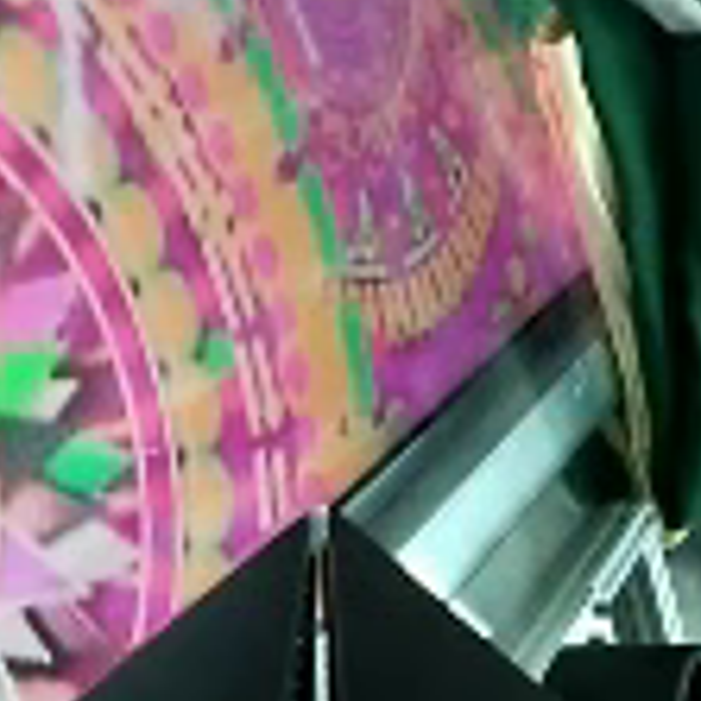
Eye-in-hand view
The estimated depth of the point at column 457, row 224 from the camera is 0.778 meters.
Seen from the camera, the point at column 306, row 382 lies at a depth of 0.642 meters.
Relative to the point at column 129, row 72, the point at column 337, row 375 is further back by 0.101 meters.
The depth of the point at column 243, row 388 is 0.604 meters.
